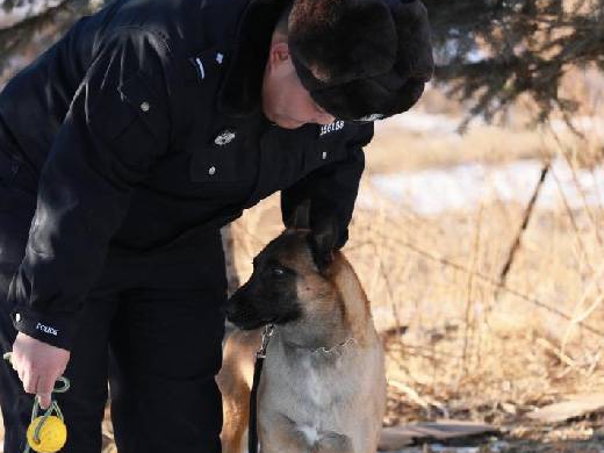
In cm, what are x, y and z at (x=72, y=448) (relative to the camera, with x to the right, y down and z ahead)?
(-59, 57, 307)

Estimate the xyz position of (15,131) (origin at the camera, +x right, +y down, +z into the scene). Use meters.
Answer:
(-0.71, -0.23, 2.97)

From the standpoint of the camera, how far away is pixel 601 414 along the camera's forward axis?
5.74m

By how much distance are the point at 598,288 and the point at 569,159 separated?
696mm

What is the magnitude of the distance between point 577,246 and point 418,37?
14.1 ft

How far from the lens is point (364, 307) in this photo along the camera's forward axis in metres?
3.93

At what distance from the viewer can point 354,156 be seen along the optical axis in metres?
3.50

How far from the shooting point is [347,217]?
373cm

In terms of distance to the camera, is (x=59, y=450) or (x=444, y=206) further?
(x=444, y=206)

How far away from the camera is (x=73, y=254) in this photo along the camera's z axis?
8.58ft

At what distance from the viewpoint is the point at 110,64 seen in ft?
8.54

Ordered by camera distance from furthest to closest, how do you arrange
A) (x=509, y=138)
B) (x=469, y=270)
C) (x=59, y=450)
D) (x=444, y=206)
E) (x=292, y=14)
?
1. (x=509, y=138)
2. (x=444, y=206)
3. (x=469, y=270)
4. (x=59, y=450)
5. (x=292, y=14)

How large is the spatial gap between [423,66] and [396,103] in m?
0.10

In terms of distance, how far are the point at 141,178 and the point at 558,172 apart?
852 centimetres

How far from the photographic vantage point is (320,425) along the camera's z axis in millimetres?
3782

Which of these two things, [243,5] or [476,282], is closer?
[243,5]

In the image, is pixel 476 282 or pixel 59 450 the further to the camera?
pixel 476 282

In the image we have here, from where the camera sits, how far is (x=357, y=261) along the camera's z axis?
6.80 m

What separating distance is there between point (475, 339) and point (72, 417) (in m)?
3.65

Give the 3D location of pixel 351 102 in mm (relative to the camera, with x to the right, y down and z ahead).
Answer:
(103, -259, 2519)

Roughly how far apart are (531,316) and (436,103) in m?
13.5

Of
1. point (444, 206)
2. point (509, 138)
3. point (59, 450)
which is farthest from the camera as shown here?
point (509, 138)

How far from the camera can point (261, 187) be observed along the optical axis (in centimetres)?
308
